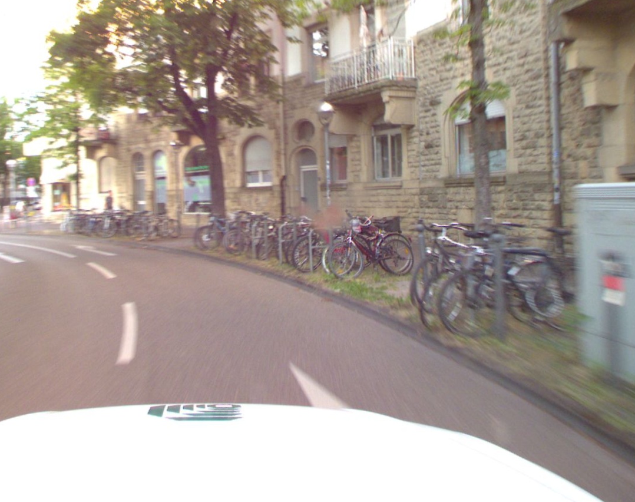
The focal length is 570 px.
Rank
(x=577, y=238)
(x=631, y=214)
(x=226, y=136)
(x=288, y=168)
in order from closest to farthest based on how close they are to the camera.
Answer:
1. (x=631, y=214)
2. (x=577, y=238)
3. (x=288, y=168)
4. (x=226, y=136)

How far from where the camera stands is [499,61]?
43.7 feet

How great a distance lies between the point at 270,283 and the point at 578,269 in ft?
19.1

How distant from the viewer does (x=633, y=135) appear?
36.0 feet

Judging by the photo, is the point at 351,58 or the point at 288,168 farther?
the point at 288,168

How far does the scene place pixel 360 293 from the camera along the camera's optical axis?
8.84m

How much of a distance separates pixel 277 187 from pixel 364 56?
6658 millimetres

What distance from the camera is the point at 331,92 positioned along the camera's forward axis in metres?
17.7

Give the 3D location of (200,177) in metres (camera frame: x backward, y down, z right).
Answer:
(-25.17, -3.24, -5.33)

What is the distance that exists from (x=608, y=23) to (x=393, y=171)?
7993mm

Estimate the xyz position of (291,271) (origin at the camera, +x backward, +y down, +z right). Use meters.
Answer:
(-11.33, 0.39, -0.59)

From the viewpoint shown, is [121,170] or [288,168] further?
[121,170]

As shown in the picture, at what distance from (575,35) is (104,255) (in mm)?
11936

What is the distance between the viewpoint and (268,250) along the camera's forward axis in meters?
13.4

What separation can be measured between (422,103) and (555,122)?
163 inches

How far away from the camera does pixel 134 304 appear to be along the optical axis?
8.12 m

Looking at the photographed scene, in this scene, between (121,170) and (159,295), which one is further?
(121,170)

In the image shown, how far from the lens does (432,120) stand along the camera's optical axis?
15444mm

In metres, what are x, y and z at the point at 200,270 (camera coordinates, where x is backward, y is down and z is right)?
(-12.24, 0.44, -2.57)

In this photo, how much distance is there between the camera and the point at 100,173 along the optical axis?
29.6 m

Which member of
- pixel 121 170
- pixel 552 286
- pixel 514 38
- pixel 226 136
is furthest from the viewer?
pixel 121 170

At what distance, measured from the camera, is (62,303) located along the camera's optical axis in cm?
815

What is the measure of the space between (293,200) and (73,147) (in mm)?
12311
